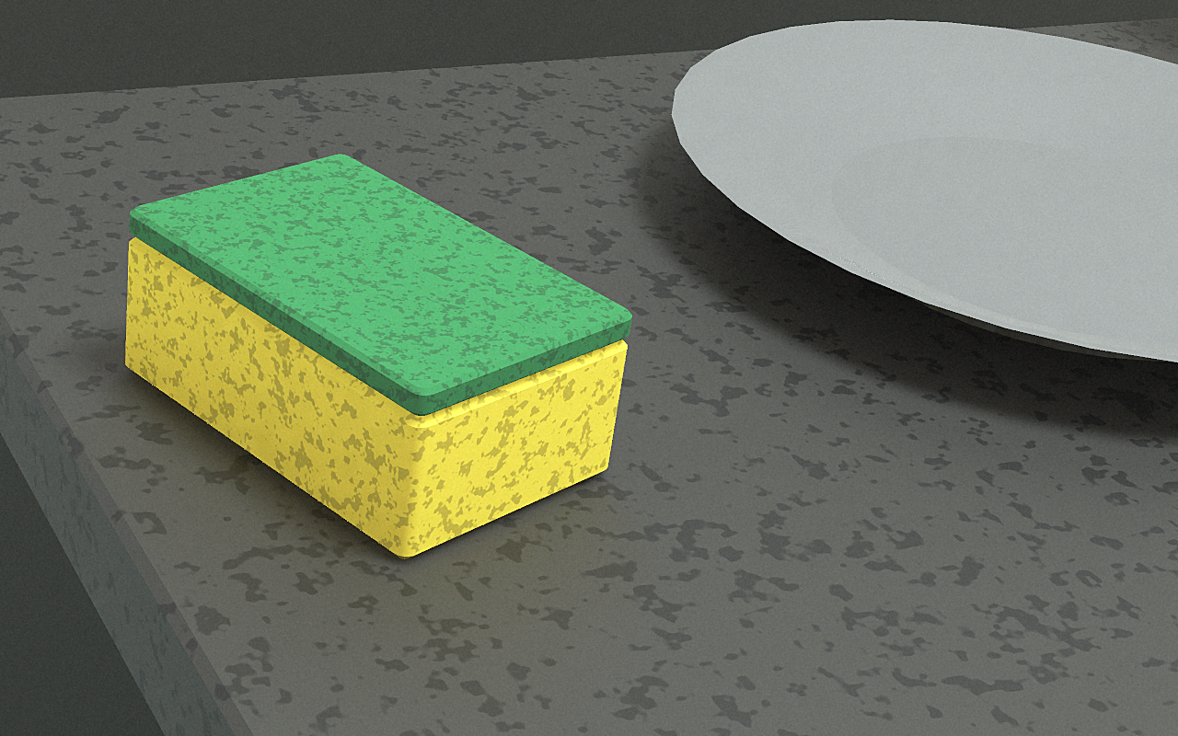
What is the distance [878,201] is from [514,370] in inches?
8.25

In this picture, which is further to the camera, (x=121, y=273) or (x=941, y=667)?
(x=121, y=273)

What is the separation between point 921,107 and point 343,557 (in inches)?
11.95

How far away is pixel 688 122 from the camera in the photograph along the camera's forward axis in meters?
0.562

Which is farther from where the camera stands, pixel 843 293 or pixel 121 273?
pixel 843 293

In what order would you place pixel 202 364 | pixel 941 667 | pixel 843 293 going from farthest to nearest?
pixel 843 293, pixel 202 364, pixel 941 667

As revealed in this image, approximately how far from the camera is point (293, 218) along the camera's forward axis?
1.439ft

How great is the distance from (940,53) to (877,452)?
0.750ft

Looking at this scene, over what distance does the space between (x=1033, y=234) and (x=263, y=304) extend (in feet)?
0.825

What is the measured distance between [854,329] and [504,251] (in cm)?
11.6

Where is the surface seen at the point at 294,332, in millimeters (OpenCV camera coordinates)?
(-57, -7, 403)

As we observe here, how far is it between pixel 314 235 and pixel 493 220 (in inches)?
4.57

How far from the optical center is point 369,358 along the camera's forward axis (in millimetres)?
391

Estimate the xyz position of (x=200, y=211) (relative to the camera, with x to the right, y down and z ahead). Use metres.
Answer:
(-0.082, -0.033, 0.436)

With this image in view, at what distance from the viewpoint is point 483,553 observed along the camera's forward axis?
0.408 meters

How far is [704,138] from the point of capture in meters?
0.558

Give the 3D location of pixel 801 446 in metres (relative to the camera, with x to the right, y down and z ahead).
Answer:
(0.047, 0.018, 0.462)

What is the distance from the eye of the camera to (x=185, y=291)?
42.5 centimetres

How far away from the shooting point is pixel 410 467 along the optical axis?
39.0 centimetres

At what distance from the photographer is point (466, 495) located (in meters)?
0.405

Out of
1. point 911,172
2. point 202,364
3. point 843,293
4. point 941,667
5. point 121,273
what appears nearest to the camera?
point 941,667

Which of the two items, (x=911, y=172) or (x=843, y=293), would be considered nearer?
(x=843, y=293)

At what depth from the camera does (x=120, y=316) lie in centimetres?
47.2
